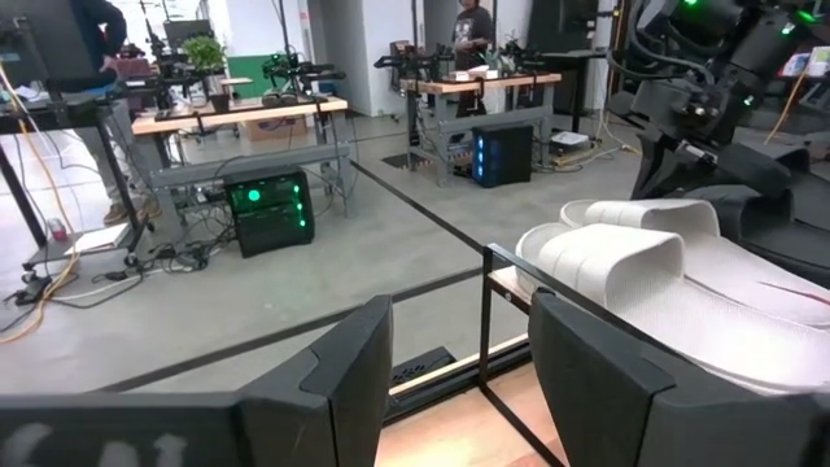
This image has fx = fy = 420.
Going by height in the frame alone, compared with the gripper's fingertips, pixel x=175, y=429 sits lower.
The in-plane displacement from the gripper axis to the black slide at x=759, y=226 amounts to 12.4 inches right and 2.8 inches down.
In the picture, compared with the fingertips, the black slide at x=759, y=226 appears higher.
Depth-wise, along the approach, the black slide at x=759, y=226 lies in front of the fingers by 11.1 inches.
